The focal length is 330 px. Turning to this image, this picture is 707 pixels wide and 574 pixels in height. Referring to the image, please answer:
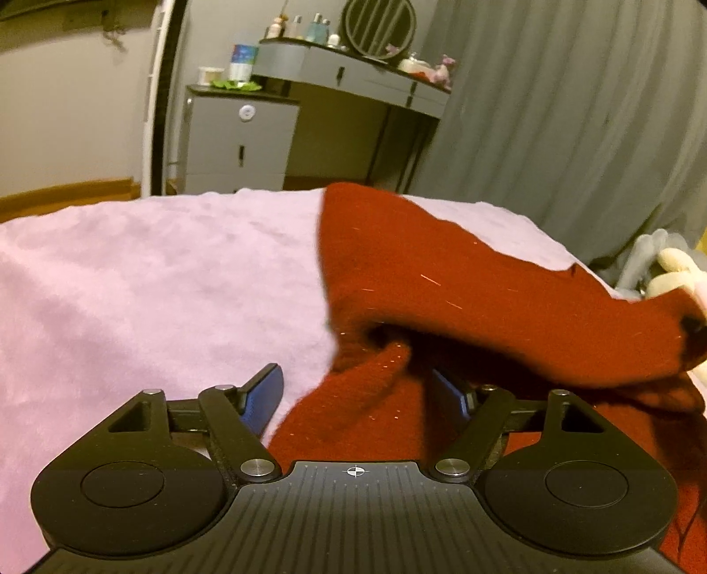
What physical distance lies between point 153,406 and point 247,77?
56.54 inches

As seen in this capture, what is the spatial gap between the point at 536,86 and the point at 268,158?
1106 mm

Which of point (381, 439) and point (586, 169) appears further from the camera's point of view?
point (586, 169)

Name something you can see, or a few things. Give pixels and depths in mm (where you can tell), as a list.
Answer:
- round mirror (378,26)
- red knit garment (442,282)
- grey dresser (238,146): 1022 mm
- pink blanket (154,287): 170 mm

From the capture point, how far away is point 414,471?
0.197 ft

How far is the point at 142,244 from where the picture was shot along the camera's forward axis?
198mm

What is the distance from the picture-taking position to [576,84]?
841 millimetres

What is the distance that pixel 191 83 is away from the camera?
3.398 feet

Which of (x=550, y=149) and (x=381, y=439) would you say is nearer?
(x=381, y=439)

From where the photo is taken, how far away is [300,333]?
0.18 meters

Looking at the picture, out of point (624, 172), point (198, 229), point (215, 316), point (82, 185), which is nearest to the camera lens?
point (215, 316)

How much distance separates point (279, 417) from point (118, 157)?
158.6 cm

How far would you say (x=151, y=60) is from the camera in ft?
3.06

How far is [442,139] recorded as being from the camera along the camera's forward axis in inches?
56.31

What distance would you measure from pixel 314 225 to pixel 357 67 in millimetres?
1100

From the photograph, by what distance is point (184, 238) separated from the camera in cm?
21.7

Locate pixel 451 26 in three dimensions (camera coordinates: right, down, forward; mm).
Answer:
(500, -1380, 1240)

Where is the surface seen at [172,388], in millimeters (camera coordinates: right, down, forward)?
(-81, 43, 126)
